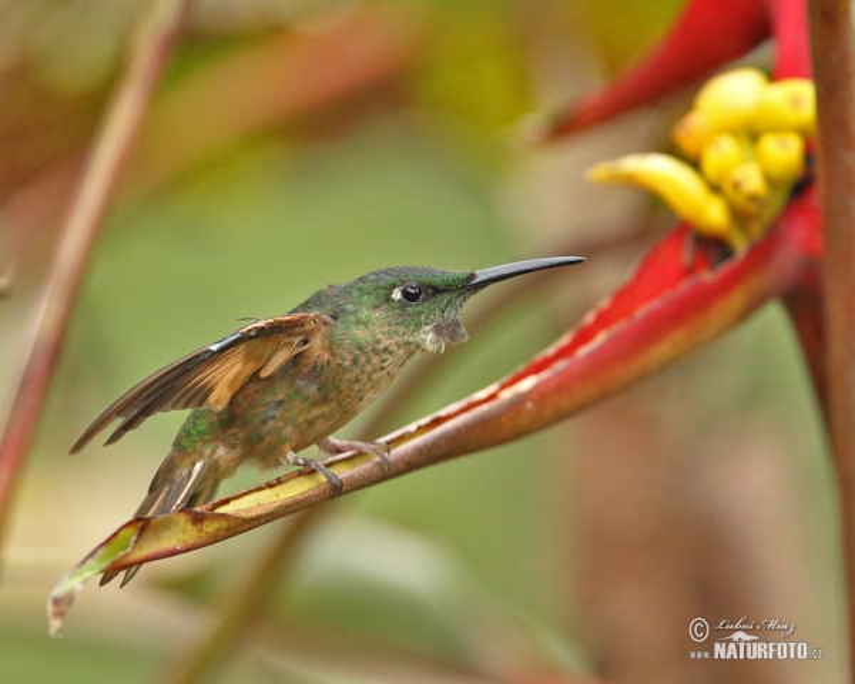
**Question:** I'm checking: the yellow banana-like flower @ (674, 191) further than 400 mm from the camera? True or false?
**Answer:** false

**Question:** Tell me the distance from the viewpoint to the hummingbird. Answer in mm.
**Answer:** 334 mm

**Question:** Which is the more distant of the spot at (773, 550) and the spot at (724, 234)?
**Answer:** the spot at (773, 550)

**Question:** The spot at (698, 79) nearer to the lens than the spot at (657, 486)? True or false?
**Answer:** true

**Question:** how far the hummingbird @ (294, 381) from the yellow banana-like flower @ (674, 191)
Answer in mm.
**Answer:** 80 mm

